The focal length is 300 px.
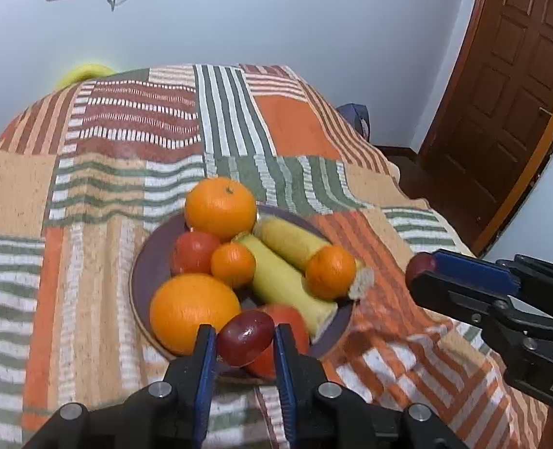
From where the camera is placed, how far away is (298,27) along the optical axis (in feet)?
3.739

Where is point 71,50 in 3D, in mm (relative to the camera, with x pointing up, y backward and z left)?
(685, -772, 726)

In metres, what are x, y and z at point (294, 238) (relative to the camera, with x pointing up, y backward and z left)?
(-0.011, -0.254, -0.016)

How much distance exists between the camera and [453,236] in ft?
1.343

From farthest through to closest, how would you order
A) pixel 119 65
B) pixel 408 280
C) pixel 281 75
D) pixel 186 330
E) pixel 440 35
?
pixel 440 35
pixel 119 65
pixel 281 75
pixel 186 330
pixel 408 280

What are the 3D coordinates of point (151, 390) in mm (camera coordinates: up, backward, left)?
(-46, -69, 35)

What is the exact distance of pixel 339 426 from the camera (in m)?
0.059

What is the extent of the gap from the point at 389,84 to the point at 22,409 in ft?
6.523

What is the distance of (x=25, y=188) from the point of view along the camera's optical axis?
245 mm

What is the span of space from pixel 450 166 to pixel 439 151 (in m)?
0.142

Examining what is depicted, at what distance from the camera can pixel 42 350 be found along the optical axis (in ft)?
0.535

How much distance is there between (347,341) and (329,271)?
71 mm

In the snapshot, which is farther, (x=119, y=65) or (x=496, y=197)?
(x=496, y=197)

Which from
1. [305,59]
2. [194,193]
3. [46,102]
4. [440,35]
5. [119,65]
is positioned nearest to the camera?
[194,193]

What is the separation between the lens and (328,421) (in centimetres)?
6.4

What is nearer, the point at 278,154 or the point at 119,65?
the point at 278,154

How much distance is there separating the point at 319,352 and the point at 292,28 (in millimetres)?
1353

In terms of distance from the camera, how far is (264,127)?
1.476 feet

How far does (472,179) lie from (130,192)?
202.4 cm

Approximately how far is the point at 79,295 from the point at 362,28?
1628mm

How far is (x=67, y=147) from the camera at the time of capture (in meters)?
0.296

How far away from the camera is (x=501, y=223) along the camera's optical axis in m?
1.007

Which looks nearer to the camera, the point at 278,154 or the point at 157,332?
the point at 157,332
